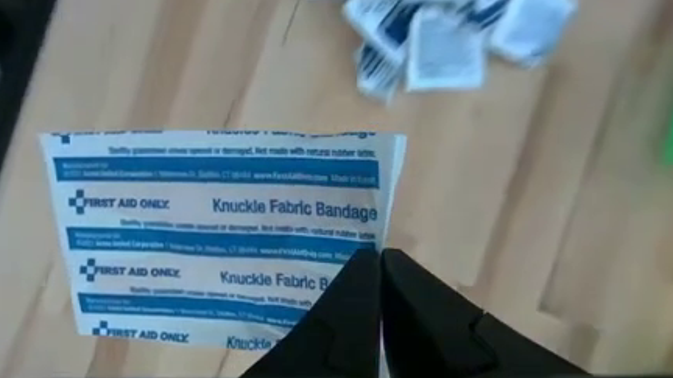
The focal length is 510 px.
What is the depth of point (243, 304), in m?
0.14
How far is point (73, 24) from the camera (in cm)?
33.4
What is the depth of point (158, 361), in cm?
33.8
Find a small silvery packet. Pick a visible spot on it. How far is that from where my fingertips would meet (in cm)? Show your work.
Where the fingertips would meet: at (389, 279), depth ≈ 10.9 cm
Small silvery packet: at (525, 35), depth ≈ 31.7 cm
Forward = object depth - fingertip depth = 31.7 - 10.9 = 20.8 cm
Right of the fingertips ≈ 10.5 cm
Down from the fingertips ≈ -11.7 cm
Distance = √(forward² + right² + down²) = √(20.8² + 10.5² + (-11.7)²) = 26.1 cm
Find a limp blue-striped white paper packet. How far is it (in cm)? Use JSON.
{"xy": [217, 221], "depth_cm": 14.0}
